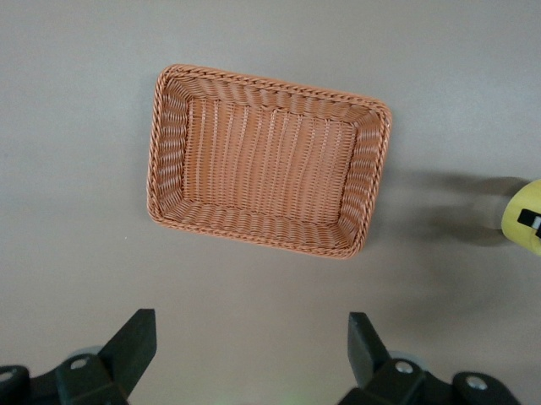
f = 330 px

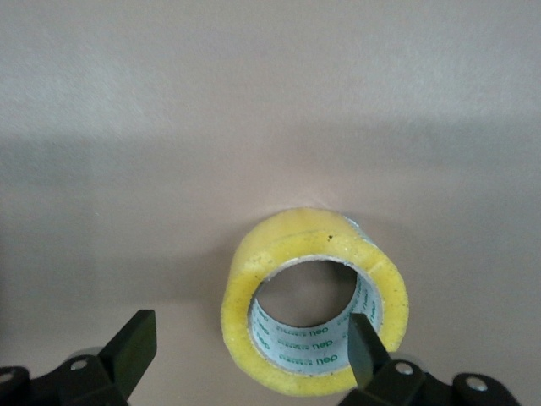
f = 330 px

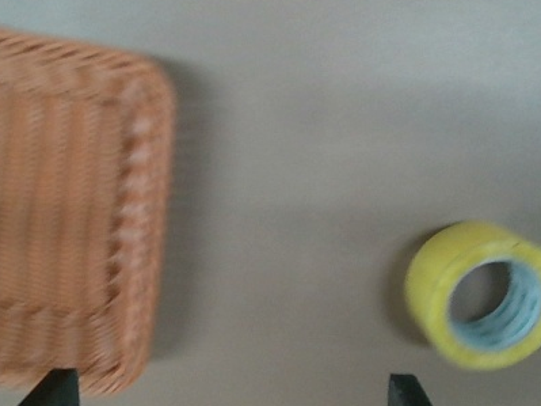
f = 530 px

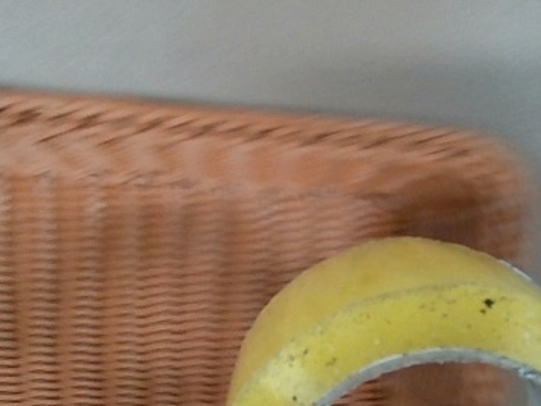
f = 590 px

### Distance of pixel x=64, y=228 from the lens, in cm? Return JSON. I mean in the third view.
{"answer_cm": 40.7}

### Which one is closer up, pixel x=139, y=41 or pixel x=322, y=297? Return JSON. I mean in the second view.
{"answer": "pixel x=139, y=41"}

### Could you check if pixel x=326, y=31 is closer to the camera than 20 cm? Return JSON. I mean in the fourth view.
{"answer": false}

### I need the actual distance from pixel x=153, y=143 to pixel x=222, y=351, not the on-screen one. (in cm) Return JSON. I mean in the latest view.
{"answer_cm": 12.5}

